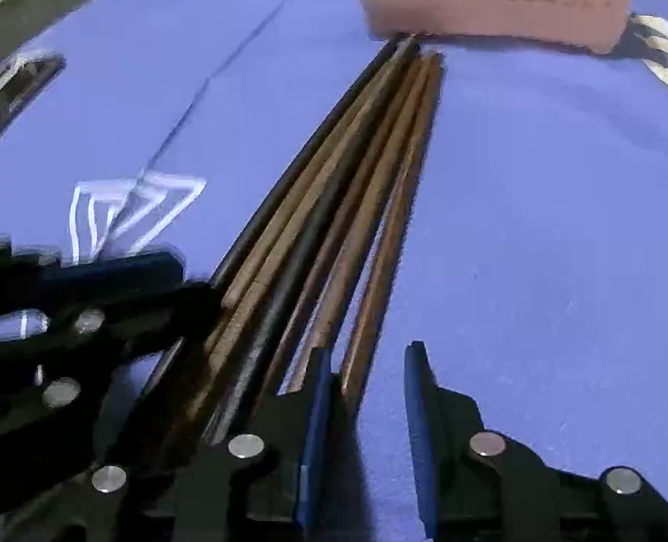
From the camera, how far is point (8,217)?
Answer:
Relative to the camera, point (8,217) sits at a depth of 21.2 cm.
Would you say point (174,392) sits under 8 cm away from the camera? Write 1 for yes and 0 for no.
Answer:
0
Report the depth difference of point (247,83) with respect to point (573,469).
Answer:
Taking point (573,469) as the reference, point (247,83) is farther away by 12.6 cm.
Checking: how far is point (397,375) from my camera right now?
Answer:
The camera sees point (397,375) at a depth of 12.9 cm.
